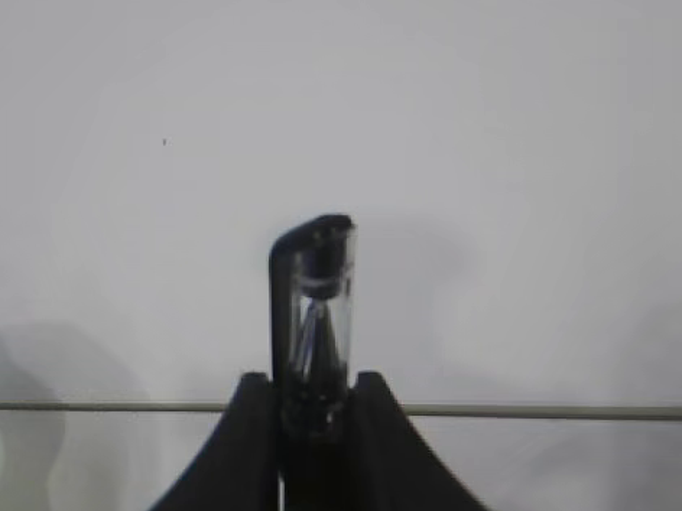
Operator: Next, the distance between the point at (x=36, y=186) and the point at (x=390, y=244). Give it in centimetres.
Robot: It's about 24 centimetres.
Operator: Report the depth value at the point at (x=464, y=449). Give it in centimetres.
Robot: Around 28 centimetres.
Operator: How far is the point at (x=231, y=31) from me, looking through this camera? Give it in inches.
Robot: I'd say 19 inches.
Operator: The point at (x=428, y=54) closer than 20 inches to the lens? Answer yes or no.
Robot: Yes.
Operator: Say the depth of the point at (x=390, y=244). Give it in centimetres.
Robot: That's 34 centimetres.
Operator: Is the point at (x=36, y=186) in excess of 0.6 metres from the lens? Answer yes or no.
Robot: No.
